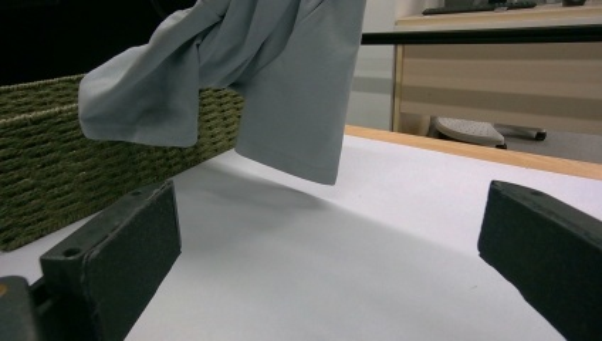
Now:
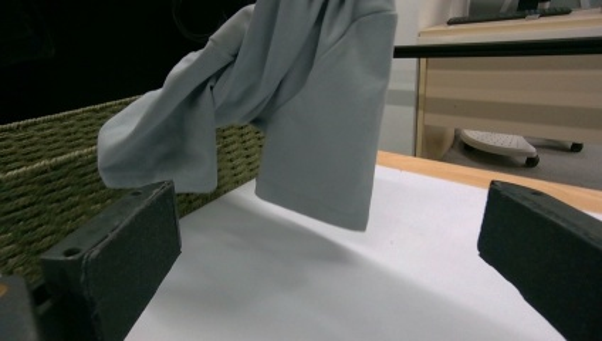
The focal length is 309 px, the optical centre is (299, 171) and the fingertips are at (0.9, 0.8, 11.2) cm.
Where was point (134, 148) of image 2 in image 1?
[116, 100]
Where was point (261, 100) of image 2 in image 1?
[244, 61]
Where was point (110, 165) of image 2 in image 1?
[91, 116]
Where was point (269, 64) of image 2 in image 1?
[253, 26]
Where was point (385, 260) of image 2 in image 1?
[354, 209]
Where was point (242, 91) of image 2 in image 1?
[226, 52]
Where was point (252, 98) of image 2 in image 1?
[234, 59]
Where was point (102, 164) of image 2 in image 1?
[84, 114]
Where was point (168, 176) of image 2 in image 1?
[150, 131]
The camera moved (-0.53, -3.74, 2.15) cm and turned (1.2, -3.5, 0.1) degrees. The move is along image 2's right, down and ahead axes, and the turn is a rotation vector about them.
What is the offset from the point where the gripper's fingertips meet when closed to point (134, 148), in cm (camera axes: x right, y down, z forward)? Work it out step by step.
Match in image 1: (116, 100)
Lens distortion: small
Without the rotation = (116, 100) rotated by (-1.2, 3.5, -0.1) degrees = (141, 109)
Disparity in y = 109 - 148 = -39 px
Pixels from centre = 109 - 171 = -62 px
Depth = (focal length * move down - pixels from centre * move ahead) / disparity = (309 * (-3.74) - (-62) * 2.15) / (-39) = (-1155.66 - (-133.3)) / (-39) = -1022.36 / (-39) = 26.2 cm
Right of the camera = (x - centre x) * depth / focal length = (134 - 299) * 26.2 / 309 = -14.0 cm
Down from the camera = (y - centre y) * depth / focal length = (148 - 171) * 26.2 / 309 = -2.0 cm
From the fingertips = (right, down, depth) - fingertips = (-14.0, -2.0, 26.2) - (0.9, 0.8, 11.2) = (-14.9, -2.8, 15.0) cm
Is that point where the fingertips would close? no
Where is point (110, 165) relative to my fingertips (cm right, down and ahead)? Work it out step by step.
Match in image 1: (91, 116)
Lens distortion: small
Without the rotation = (91, 116) rotated by (-1.2, 3.5, -0.1) degrees = (118, 125)
Disparity in y = 125 - 165 = -40 px
Pixels from centre = 125 - 171 = -46 px
Depth = (focal length * move down - pixels from centre * move ahead) / disparity = (309 * (-3.74) - (-46) * 2.15) / (-40) = (-1155.66 - (-98.9)) / (-40) = -1056.76 / (-40) = 26.4 cm
Right of the camera: about -16.3 cm
Down from the camera: about -0.5 cm
From the fingertips = (right, down, depth) - fingertips = (-16.3, -0.5, 26.4) - (0.9, 0.8, 11.2) = (-17.2, -1.3, 15.2) cm
Is that point where the fingertips would close? no
